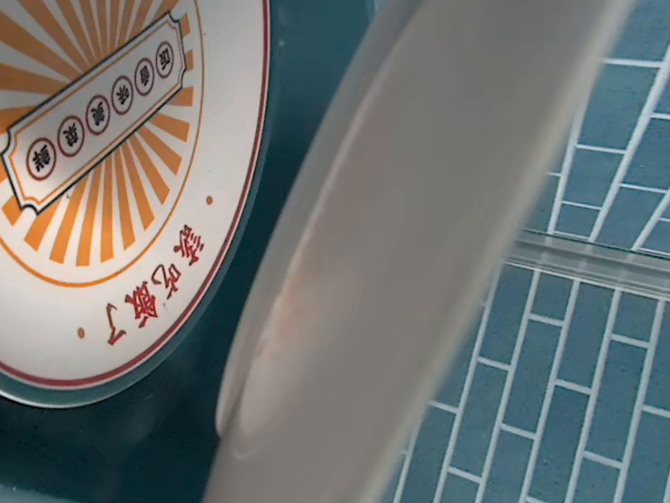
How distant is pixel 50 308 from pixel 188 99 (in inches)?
3.47

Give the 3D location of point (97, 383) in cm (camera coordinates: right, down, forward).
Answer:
(-7.9, 4.1, 19.6)

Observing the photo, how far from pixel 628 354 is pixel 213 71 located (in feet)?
2.285

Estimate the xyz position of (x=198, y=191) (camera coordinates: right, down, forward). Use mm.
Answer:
(-54, -20, 236)

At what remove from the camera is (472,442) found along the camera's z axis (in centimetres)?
80.2

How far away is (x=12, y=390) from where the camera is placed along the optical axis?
16.2cm

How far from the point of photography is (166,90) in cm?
21.0

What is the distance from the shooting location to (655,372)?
0.794 metres

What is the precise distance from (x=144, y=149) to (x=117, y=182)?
0.015 metres

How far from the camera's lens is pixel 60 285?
0.573 feet

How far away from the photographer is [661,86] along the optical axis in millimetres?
500

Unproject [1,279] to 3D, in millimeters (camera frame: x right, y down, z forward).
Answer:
(-89, 7, 153)

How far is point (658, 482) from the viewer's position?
76.1cm

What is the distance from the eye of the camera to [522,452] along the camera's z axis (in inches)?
31.09

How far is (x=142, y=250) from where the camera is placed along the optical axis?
0.211m
